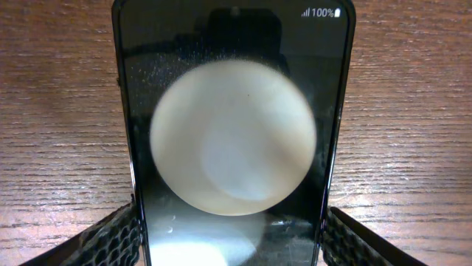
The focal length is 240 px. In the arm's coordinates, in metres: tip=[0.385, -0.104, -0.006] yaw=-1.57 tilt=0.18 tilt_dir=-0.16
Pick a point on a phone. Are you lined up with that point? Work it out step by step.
Phone: at (232, 148)
Going straight down, the gripper lands at: (234, 218)
Error right in the image ~ -0.001 m
Error up in the image ~ 0.030 m
Image right, in the arm's axes = (cos(yaw), sin(yaw)) = (cos(-1.57), sin(-1.57)) = (0.001, -1.000)
Image up, in the arm's axes = (-sin(yaw), cos(yaw)) = (1.000, 0.001)
Move = error right * image right + error up * image up = -0.001 * (0.001, -1.000) + 0.030 * (1.000, 0.001) = (0.030, 0.001) m
New position = tip + move = (0.385, -0.104) + (0.030, 0.001) = (0.415, -0.103) m
Distance to move = sqrt(0.030**2 + 0.001**2) = 0.030 m
Lined up (within 0.02 m)? 0.030 >= 0.02, so no
